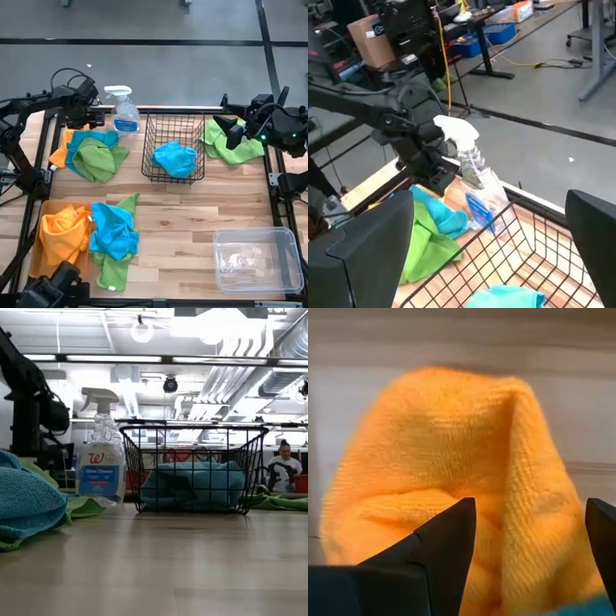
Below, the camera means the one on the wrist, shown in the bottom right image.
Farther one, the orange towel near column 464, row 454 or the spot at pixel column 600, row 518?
The orange towel near column 464, row 454 is the more distant one.

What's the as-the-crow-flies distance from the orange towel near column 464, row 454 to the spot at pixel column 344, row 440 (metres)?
About 0.067 m.

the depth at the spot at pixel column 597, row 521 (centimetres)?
Somewhere near 8.7 cm.

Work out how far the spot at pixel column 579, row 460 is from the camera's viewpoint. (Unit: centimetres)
13.0 cm.

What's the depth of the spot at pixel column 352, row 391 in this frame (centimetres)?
The camera is 14.4 cm from the spot at pixel column 352, row 391.

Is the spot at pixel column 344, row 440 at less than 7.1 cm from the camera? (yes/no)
No

